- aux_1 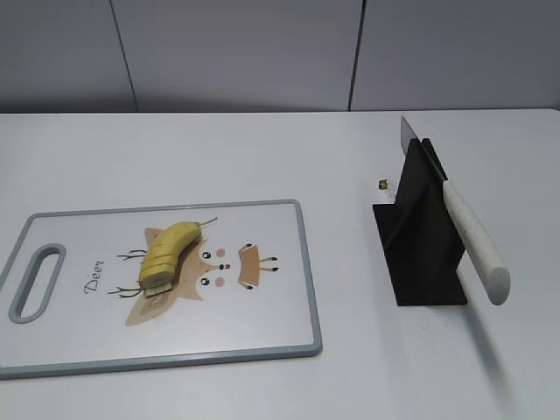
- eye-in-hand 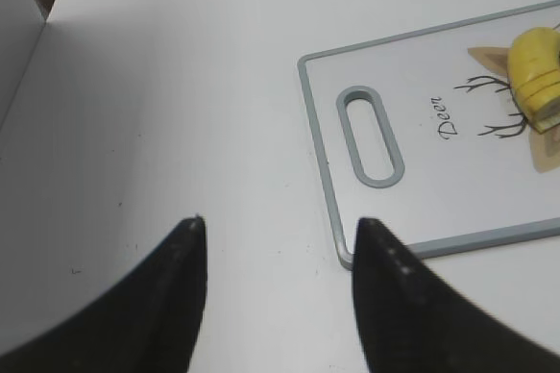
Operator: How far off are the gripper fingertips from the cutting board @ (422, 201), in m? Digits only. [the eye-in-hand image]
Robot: 0.262
